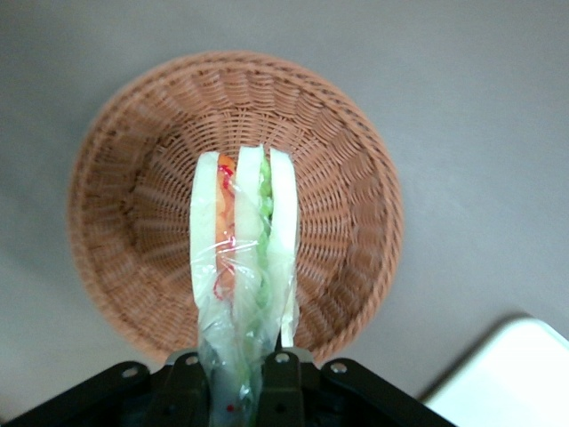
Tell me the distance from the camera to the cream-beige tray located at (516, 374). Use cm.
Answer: Its depth is about 37.6 cm.
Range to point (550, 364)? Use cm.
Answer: About 37.3 cm from the camera.
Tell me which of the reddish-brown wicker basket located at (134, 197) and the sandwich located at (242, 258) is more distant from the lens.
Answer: The reddish-brown wicker basket.
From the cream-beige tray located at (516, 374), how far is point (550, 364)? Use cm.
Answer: Just about 3.7 cm.
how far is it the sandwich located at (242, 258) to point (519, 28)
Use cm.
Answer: 34.0 cm or so.
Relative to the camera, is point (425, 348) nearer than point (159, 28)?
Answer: no
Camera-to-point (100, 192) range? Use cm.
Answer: Roughly 31.1 cm from the viewpoint.
